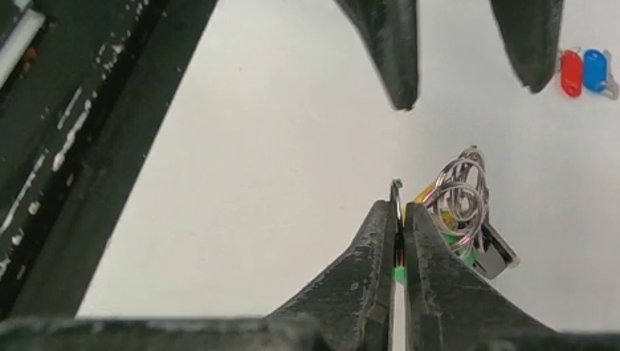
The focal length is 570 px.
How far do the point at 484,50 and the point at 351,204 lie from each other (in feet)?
0.60

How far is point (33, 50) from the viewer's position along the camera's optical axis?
0.37 meters

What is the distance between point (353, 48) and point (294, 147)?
0.10 metres

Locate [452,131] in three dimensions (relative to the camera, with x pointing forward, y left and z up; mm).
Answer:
(408, -105, 32)

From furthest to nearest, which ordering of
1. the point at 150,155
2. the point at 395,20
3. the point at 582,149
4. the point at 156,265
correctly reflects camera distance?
the point at 582,149 → the point at 150,155 → the point at 156,265 → the point at 395,20

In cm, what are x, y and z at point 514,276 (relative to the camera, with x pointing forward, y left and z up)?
(37.0, -13.8, -6.8)

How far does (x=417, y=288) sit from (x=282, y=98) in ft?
1.02

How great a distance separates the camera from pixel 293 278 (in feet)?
1.13

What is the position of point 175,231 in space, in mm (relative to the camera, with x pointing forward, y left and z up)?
(344, 75, -31)

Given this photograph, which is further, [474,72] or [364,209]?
[474,72]

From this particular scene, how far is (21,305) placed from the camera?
0.32 metres

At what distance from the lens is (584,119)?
0.44 meters

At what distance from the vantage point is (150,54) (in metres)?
0.40

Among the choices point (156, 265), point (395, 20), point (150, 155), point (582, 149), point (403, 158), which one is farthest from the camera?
point (582, 149)

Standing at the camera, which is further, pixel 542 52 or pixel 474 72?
pixel 474 72

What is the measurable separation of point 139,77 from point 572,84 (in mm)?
332

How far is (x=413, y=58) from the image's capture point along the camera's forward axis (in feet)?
0.48

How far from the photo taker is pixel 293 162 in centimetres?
37.5

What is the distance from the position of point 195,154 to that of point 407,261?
0.905 ft

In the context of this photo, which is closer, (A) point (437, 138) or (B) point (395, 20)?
(B) point (395, 20)

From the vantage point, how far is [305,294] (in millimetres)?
91

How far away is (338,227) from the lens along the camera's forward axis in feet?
1.19

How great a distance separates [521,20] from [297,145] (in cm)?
23.7
